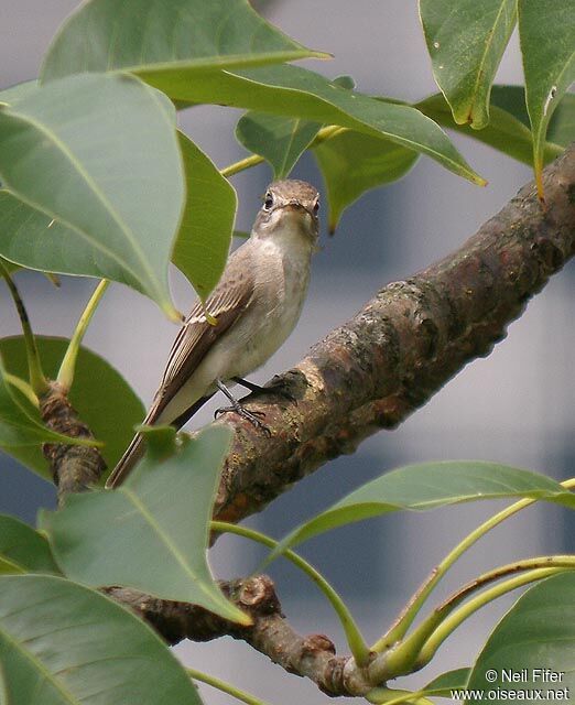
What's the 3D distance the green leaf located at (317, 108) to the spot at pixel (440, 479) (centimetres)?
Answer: Close to 11.9 cm.
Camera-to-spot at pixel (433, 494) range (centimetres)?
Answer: Its depth is about 51.1 cm.
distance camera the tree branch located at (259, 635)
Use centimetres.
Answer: 59.6 cm, roughly.
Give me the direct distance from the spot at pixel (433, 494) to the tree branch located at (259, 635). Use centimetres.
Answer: Straight line: 11.1 cm.
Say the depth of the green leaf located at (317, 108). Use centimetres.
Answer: Roughly 55.3 cm.
